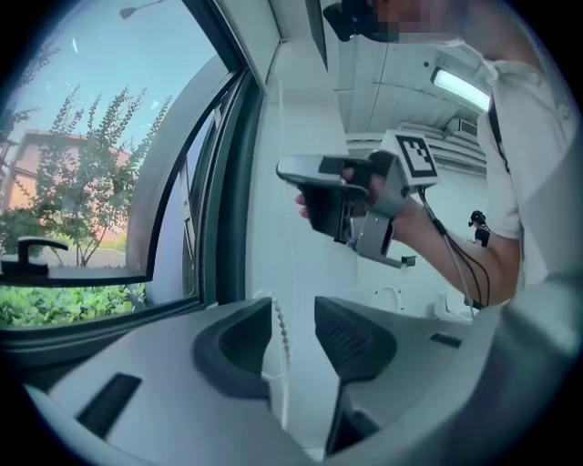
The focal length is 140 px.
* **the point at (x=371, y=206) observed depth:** 134 millimetres
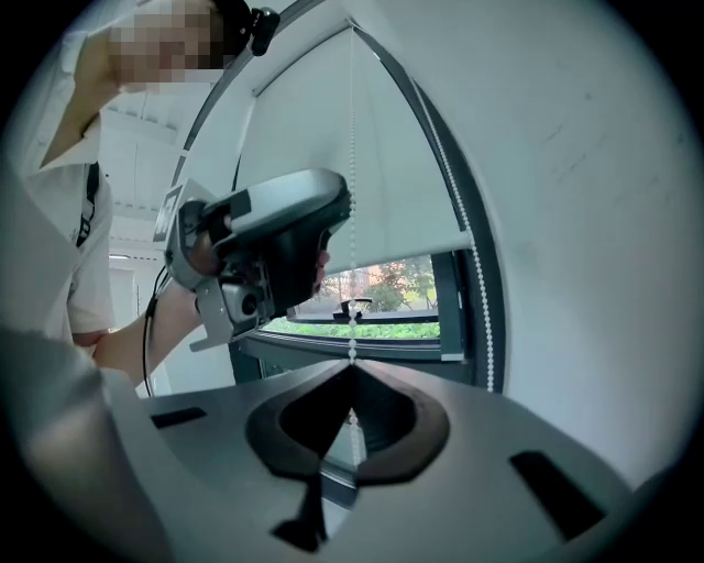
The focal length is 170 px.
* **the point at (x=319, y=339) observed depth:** 369 millimetres
